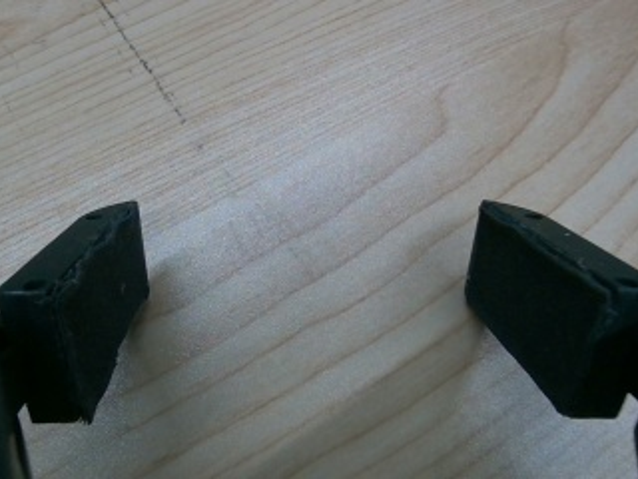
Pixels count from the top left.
Can you tell how far pixel (605,202) is from the camera?
[A] 9.4 inches
[B] 18.4 inches
[C] 4.8 inches
C
distance camera pixel (597,406)
[A] 4.1 inches
[B] 2.7 inches
B
Estimate, in the real 3D scene, the distance from pixel (597,406) to pixel (401,252).
[A] 0.5 inches
[B] 2.0 inches
[C] 1.0 inches
B
farther from camera: pixel (158,274) or pixel (12,18)?
[A] pixel (158,274)
[B] pixel (12,18)
B
Is it pixel (425,84) or pixel (401,252) that's closer to the camera?
[A] pixel (401,252)
[B] pixel (425,84)
A
